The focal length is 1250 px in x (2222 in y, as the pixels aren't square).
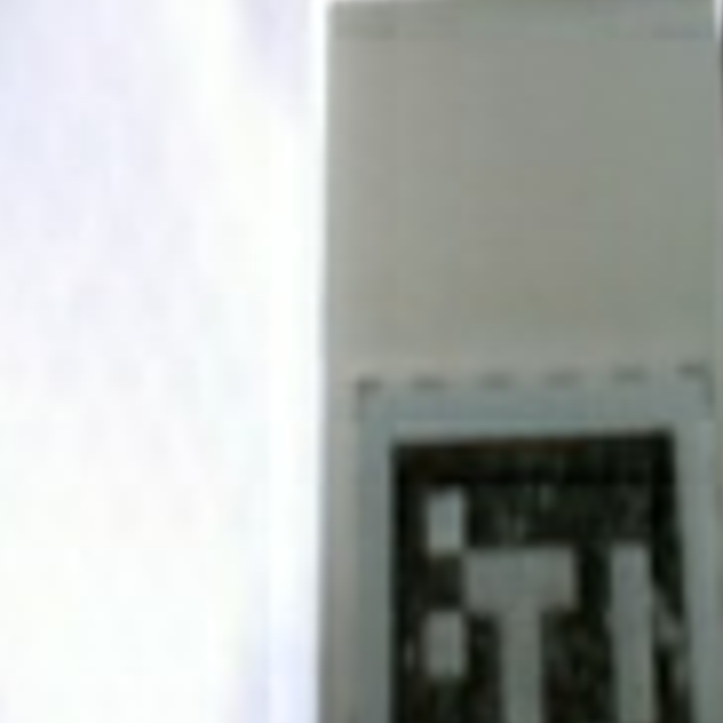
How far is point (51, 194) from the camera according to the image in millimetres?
227

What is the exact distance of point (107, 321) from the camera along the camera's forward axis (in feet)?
0.765

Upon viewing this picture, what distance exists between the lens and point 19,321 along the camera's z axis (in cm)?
23.3

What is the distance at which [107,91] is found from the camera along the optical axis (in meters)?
0.222

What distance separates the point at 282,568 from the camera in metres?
0.246

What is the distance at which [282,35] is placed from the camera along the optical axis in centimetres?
21.9

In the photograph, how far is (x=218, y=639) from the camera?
0.823 ft
